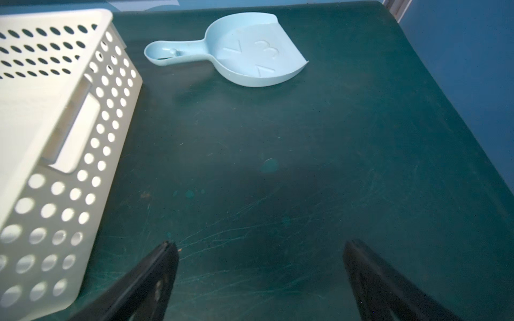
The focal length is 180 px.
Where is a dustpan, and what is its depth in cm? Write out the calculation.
Position in the image: (258, 52)
Edge pixels: (144, 49), (298, 49)
Apparent size = 298 − 144 = 154 px
Real size ≈ 21.4 cm
Depth = focal length × real size ÷ apparent size = 180 × 21.4 ÷ 154 = 25.0 cm
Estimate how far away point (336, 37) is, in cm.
30.7
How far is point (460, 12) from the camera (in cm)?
26.6
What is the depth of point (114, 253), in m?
0.162
